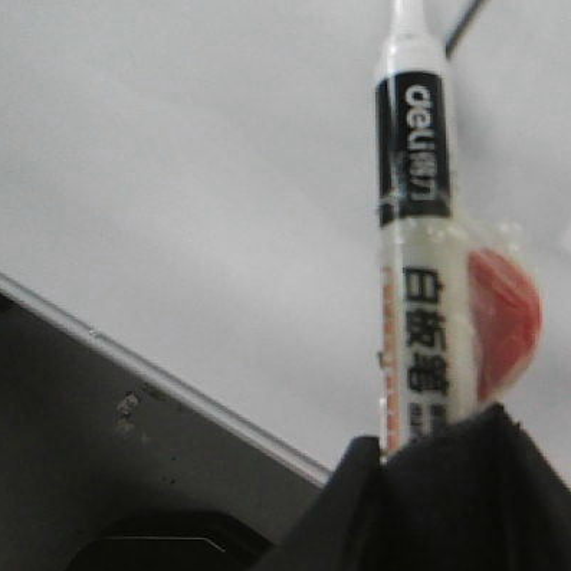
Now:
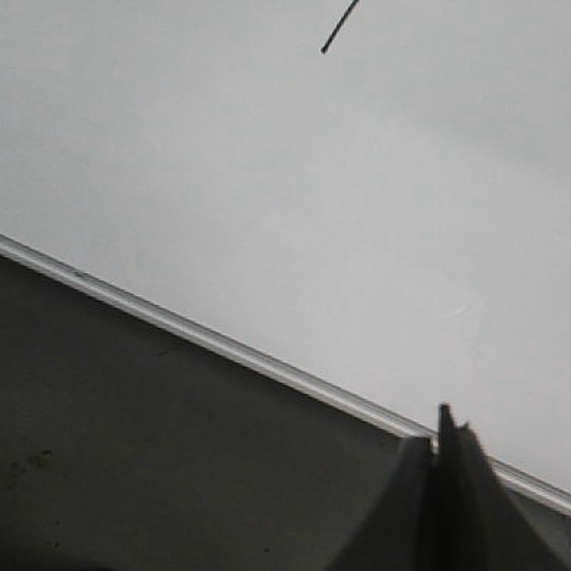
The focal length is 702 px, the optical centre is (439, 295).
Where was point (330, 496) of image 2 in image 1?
hidden
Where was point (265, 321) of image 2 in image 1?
hidden
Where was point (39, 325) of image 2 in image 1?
hidden
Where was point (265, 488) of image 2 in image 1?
hidden
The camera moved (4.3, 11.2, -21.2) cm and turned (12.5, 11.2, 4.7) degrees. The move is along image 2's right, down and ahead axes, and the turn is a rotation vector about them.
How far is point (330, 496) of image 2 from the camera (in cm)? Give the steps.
In image 1: hidden, so can't triangulate
Depth ≈ 100.7 cm
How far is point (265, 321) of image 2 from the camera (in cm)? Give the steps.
In image 1: hidden, so can't triangulate
Depth ≈ 49.5 cm
